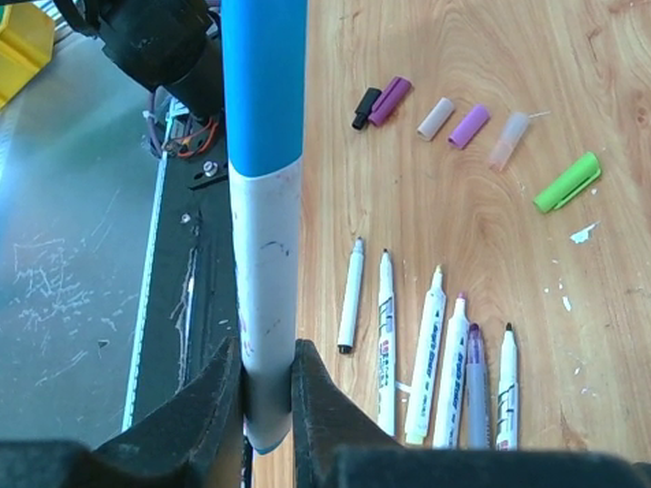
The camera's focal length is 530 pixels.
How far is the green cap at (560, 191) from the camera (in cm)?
28.9
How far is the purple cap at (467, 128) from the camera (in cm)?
35.3
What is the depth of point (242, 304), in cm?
10.9
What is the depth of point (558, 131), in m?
0.334
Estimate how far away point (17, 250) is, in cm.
65.6
